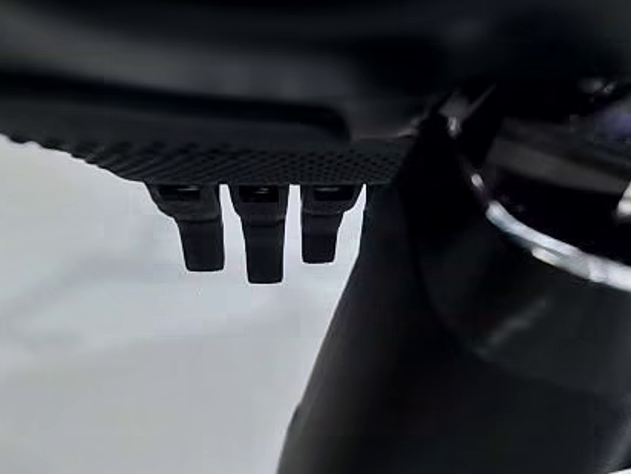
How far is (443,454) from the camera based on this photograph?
0.220 ft

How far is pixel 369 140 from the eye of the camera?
2.81 inches

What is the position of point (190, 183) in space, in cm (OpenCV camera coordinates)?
(-2.6, -1.1, 9.5)

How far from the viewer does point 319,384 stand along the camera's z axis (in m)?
0.08

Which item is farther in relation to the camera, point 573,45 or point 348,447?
point 348,447

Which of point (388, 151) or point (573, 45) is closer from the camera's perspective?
point (573, 45)

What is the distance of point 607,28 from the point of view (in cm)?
5.2

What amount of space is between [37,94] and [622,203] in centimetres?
7.8

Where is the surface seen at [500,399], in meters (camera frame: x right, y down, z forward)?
(0.025, 0.022, 0.062)

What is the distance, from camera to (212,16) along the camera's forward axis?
0.158 feet

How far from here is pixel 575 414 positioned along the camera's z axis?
2.38 inches

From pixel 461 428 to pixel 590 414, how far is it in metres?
0.02

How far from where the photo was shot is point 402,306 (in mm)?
66

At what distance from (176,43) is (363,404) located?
0.06 m

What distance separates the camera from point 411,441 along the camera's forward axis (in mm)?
68

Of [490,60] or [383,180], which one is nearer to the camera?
[490,60]

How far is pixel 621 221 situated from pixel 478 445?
0.04m

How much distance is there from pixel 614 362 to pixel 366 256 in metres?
0.04

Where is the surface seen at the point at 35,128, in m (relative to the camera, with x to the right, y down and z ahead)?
(-0.037, -0.014, 0.062)

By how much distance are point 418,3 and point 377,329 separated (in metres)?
0.04

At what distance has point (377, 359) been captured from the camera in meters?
0.07
